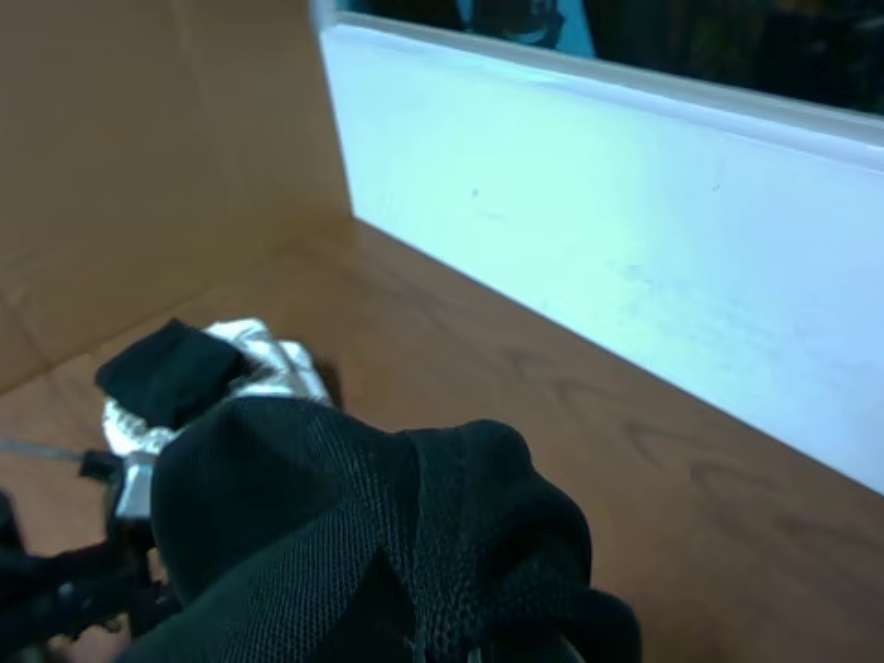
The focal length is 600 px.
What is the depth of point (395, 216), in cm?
111.3
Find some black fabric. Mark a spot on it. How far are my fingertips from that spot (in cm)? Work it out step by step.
Where the fingertips would meet: at (448, 548), depth ≈ 9.5 cm
Black fabric: at (166, 378), depth ≈ 66.5 cm
Forward = object depth - fingertip depth = 66.5 - 9.5 = 57.0 cm
Right of the fingertips ≈ -31.5 cm
Down from the fingertips ≈ 2.1 cm
Distance = √(forward² + right² + down²) = √(57.0² + (-31.5)² + 2.1²) = 65.2 cm
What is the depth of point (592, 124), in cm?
70.2
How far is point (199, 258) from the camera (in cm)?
103.4
